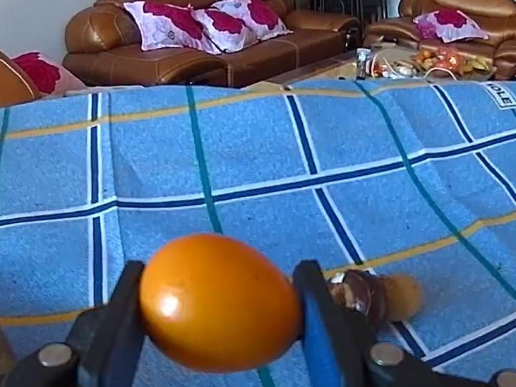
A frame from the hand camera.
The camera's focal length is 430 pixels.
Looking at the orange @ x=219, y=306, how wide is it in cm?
3.9 centimetres.

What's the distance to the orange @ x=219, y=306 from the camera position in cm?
9.3 centimetres.

